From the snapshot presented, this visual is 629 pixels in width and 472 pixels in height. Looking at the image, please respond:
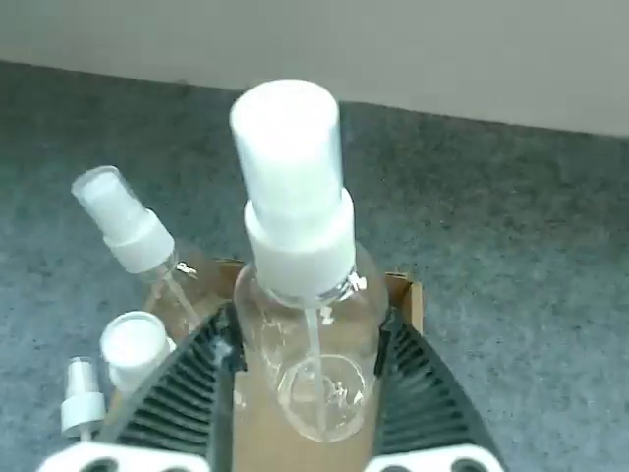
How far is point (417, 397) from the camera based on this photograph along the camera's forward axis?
92 millimetres

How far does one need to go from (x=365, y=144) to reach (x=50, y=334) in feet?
0.843

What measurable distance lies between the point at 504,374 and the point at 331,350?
0.184 metres

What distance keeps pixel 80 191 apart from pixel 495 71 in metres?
0.280

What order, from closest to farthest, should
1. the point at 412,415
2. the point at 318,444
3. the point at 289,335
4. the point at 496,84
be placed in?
the point at 412,415 < the point at 289,335 < the point at 318,444 < the point at 496,84

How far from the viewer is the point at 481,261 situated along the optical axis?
29.5 cm

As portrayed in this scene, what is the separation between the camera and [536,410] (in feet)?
0.813

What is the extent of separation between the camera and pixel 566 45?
0.943 feet

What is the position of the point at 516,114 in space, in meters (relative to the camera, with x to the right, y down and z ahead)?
(0.148, -0.095, 0.345)

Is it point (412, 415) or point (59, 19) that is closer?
point (412, 415)

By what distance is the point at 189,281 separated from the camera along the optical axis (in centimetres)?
20.3

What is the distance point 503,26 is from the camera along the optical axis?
0.287m

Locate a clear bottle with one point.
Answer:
(310, 335)

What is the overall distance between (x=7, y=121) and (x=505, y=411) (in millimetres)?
447

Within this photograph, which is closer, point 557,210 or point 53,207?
point 557,210

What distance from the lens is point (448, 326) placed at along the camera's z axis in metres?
0.274

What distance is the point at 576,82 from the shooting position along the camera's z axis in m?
0.309

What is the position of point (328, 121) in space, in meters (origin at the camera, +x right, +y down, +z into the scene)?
(0.001, -0.019, 0.072)
